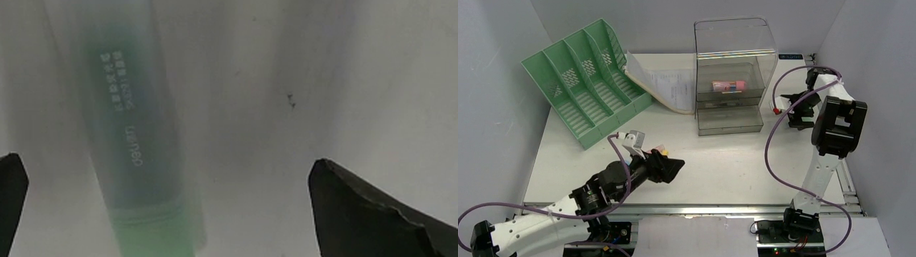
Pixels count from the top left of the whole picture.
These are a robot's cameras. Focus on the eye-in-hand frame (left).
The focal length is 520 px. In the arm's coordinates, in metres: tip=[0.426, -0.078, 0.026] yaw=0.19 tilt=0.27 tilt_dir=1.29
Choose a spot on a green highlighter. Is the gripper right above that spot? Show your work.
Green highlighter: pixel (124, 178)
Where the gripper would land: (165, 159)
Offset right in the image ≈ -0.013 m
Offset up in the image ≈ -0.003 m
Image right, in the arm's axes = (cos(yaw), sin(yaw)) = (cos(0.19), sin(0.19)) = (0.982, 0.189)
Image up, in the arm's axes = (-sin(yaw), cos(yaw)) = (-0.189, 0.982)
Move = offset right * image right + offset up * image up = -0.013 * (0.982, 0.189) + (-0.003) * (-0.189, 0.982) = (-0.012, -0.005) m
New position = tip + move = (0.426, -0.078) + (-0.012, -0.005) = (0.414, -0.083) m
Distance to move = sqrt((-0.012)^2 + (-0.005)^2) = 0.013 m
Lined up (within 0.02 m)? 0.013 < 0.02, so yes
